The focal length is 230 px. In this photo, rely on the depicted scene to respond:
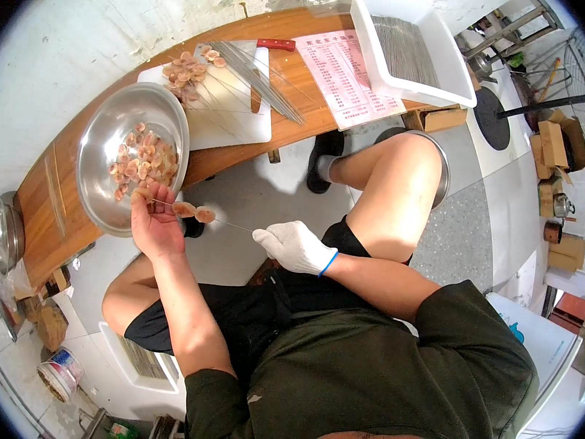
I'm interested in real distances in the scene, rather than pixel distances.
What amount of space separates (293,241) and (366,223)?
13.8cm

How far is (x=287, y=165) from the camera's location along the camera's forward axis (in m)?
0.783

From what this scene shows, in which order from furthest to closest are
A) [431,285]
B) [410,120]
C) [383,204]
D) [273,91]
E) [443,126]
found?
[410,120], [443,126], [273,91], [383,204], [431,285]

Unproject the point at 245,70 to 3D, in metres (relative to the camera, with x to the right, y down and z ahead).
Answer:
(-0.116, -0.361, 0.450)

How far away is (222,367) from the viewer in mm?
298

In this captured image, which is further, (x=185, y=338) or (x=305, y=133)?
(x=305, y=133)

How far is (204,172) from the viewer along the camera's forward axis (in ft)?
1.578

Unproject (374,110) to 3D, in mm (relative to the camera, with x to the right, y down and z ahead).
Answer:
(204, -274, 489)

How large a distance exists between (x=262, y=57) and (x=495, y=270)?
5.182 feet

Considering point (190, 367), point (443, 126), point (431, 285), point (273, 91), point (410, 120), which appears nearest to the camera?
point (190, 367)

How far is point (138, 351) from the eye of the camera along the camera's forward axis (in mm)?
726

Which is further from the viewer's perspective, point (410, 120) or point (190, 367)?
point (410, 120)

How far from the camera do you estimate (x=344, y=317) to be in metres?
0.331

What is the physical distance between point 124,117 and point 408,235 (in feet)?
2.156

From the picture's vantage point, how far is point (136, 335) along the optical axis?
0.322 meters

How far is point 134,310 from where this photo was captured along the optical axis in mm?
332

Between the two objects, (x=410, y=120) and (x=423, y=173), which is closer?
(x=423, y=173)

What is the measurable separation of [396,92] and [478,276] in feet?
3.596

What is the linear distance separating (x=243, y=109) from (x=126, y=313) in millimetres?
499

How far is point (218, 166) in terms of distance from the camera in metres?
0.483

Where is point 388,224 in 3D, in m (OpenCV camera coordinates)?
(0.164, 0.008, 0.362)

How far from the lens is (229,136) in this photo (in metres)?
0.461

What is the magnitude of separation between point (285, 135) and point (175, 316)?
41.8 centimetres
